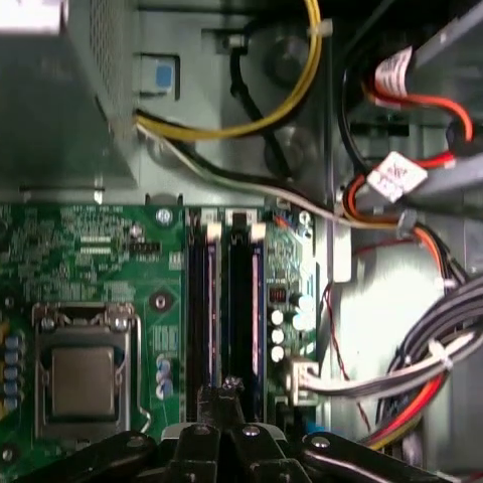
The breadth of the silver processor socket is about 3.0 centimetres.
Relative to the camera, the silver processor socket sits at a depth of 19.3 centimetres.
